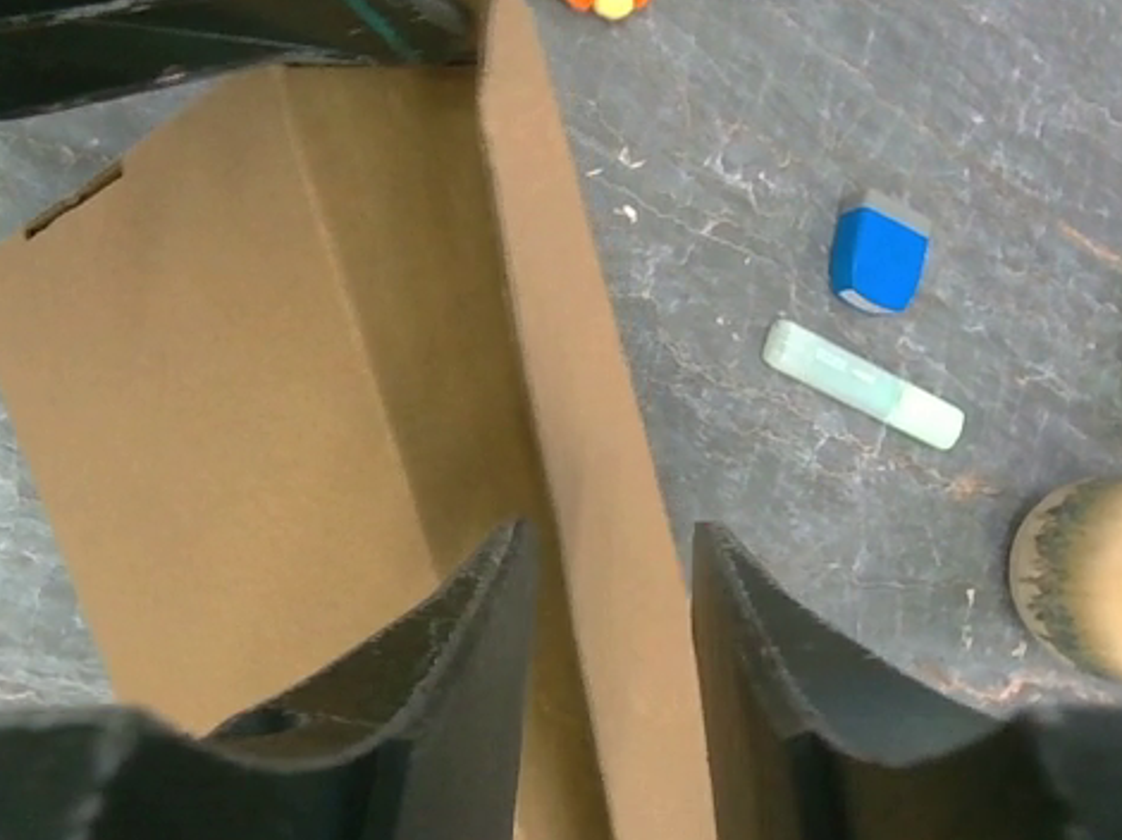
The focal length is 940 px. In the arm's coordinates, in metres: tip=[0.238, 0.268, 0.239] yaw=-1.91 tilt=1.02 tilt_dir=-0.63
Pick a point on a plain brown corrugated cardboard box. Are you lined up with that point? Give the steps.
Plain brown corrugated cardboard box: at (311, 347)
Going straight down, the gripper lands at: (569, 535)
Gap right in the image ≈ -0.043 m
Gap up in the image ≈ 0.034 m
Image right, in the arm's axes = (cos(yaw), sin(yaw)) = (cos(-1.91), sin(-1.91)) = (-0.333, -0.943)
Image up, in the arm's axes = (-sin(yaw), cos(yaw)) = (0.943, -0.333)
Move = gap right × image right + gap up × image up = -0.043 × (-0.333, -0.943) + 0.034 × (0.943, -0.333) = (0.046, 0.029) m
Target = tip + move = (0.238, 0.268) + (0.046, 0.029) = (0.284, 0.297) m
Length of the move = √(0.046² + 0.029²) = 0.054 m
Lined up (within 0.02 m)? 0.054 ≥ 0.02, so no
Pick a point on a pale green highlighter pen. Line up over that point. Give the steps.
Pale green highlighter pen: at (800, 354)
Going straight down, the gripper lands at: (569, 535)
Gap right in the image ≈ 0.195 m
Gap up in the image ≈ 0.072 m
Image right, in the arm's axes = (cos(yaw), sin(yaw)) = (cos(-1.91), sin(-1.91)) = (-0.333, -0.943)
Image up, in the arm's axes = (-sin(yaw), cos(yaw)) = (0.943, -0.333)
Move = gap right × image right + gap up × image up = 0.195 × (-0.333, -0.943) + 0.072 × (0.943, -0.333) = (0.003, -0.208) m
Target = tip + move = (0.238, 0.268) + (0.003, -0.208) = (0.241, 0.060) m
Length of the move = √(0.003² + (-0.208)²) = 0.208 m
Lined up already (within 0.02 m)? 0.208 ≥ 0.02, so no
